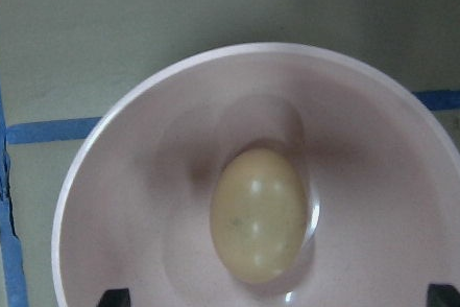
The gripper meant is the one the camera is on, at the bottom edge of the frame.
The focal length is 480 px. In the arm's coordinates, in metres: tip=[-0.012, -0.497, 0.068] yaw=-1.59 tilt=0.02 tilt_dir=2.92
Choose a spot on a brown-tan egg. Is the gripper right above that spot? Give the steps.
Brown-tan egg: at (258, 213)
Spot straight below the gripper: (268, 253)
Offset right in the image ≈ -0.004 m
Offset up in the image ≈ 0.016 m
Image right, in the arm's axes = (cos(yaw), sin(yaw)) = (cos(-1.59), sin(-1.59)) = (-0.019, -1.000)
Image up, in the arm's axes = (-sin(yaw), cos(yaw)) = (1.000, -0.019)
Move = offset right × image right + offset up × image up = -0.004 × (-0.019, -1.000) + 0.016 × (1.000, -0.019) = (0.016, 0.004) m
Goal = tip + move = (-0.012, -0.497) + (0.016, 0.004) = (0.004, -0.493) m
Length of the move = √(0.016² + 0.004²) = 0.016 m
Lined up (within 0.02 m)? 0.016 < 0.02, so yes
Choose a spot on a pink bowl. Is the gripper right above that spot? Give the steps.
Pink bowl: at (392, 186)
Spot straight below the gripper: (268, 253)
Offset right in the image ≈ 0.055 m
Offset up in the image ≈ 0.025 m
Image right, in the arm's axes = (cos(yaw), sin(yaw)) = (cos(-1.59), sin(-1.59)) = (-0.019, -1.000)
Image up, in the arm's axes = (-sin(yaw), cos(yaw)) = (1.000, -0.019)
Move = offset right × image right + offset up × image up = 0.055 × (-0.019, -1.000) + 0.025 × (1.000, -0.019) = (0.024, -0.055) m
Goal = tip + move = (-0.012, -0.497) + (0.024, -0.055) = (0.012, -0.552) m
Length of the move = √(0.024² + (-0.055)²) = 0.060 m
Lined up (within 0.02 m)? 0.060 ≥ 0.02, so no
